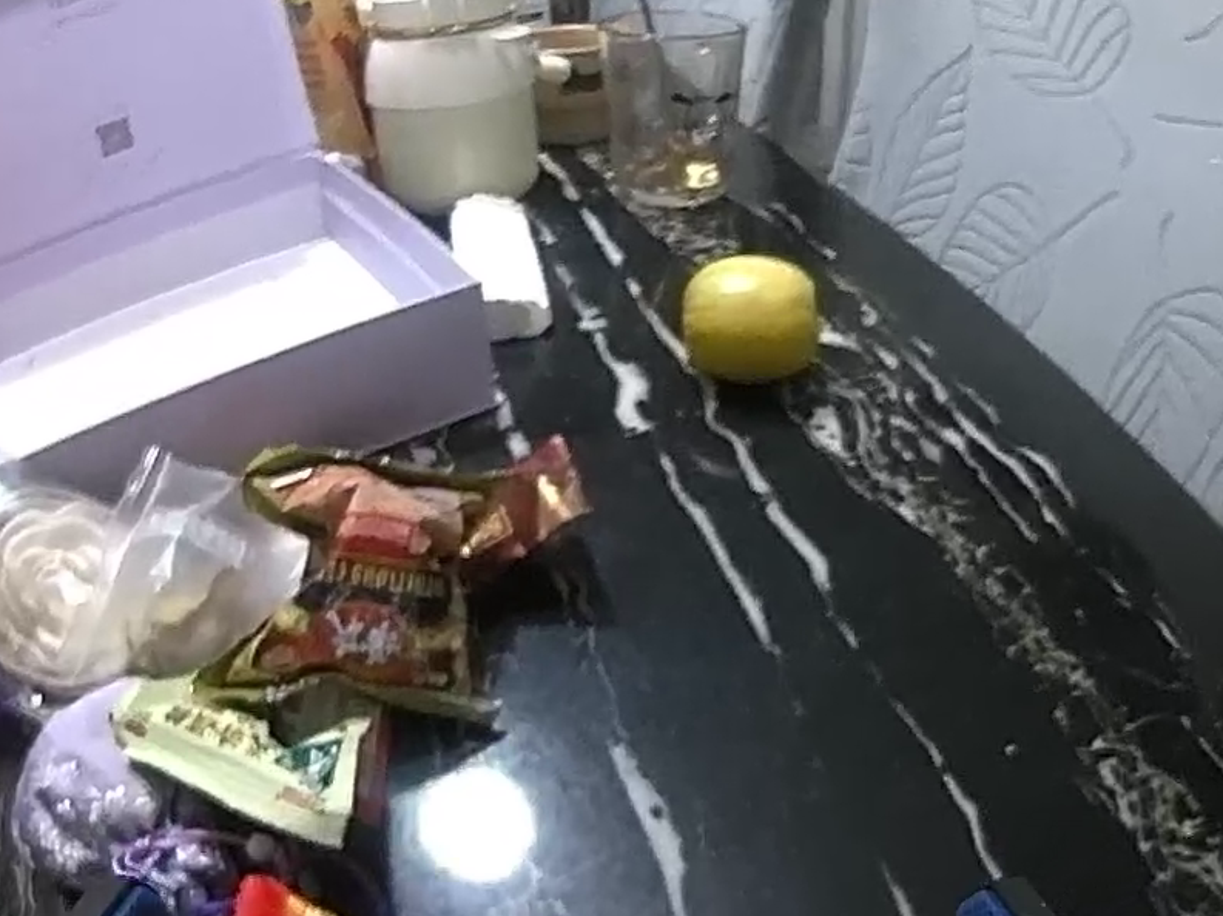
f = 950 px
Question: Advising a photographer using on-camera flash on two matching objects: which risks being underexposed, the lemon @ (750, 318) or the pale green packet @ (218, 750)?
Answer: the lemon

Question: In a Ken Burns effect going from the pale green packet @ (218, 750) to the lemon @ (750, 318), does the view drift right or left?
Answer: right

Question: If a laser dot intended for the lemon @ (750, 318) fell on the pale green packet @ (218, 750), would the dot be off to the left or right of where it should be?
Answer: left

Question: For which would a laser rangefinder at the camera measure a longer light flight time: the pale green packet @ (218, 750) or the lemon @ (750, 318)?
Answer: the lemon

